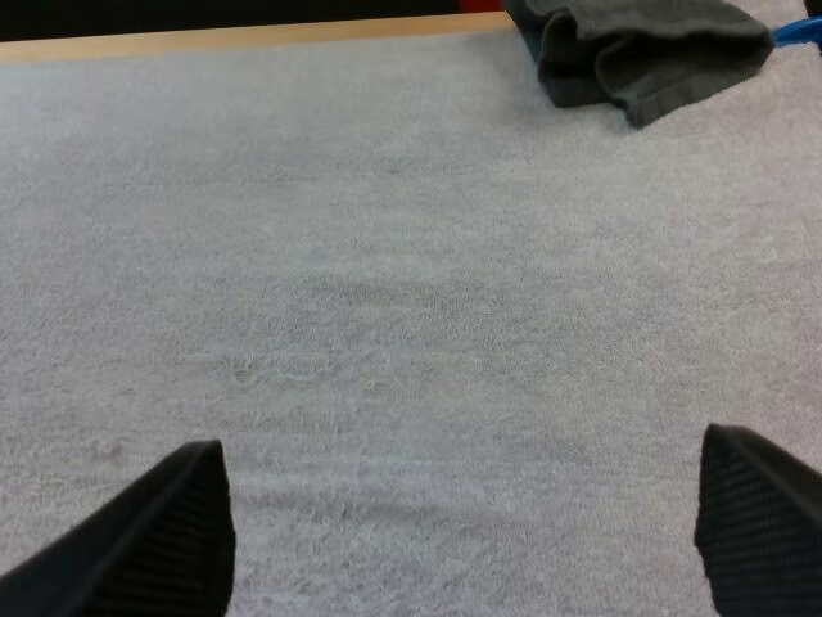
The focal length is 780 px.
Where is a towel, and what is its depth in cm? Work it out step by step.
Pixel: (649, 57)
Edges: (537, 63), (762, 63)
Apparent size = 762 - 537 = 225 px
Actual size ≈ 16.2 cm
Depth = focal length · actual size / apparent size = 780 · 16.2 / 225 = 56.2 cm
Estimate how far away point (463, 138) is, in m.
0.565
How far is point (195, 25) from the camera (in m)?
0.754
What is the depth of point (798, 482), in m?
0.090
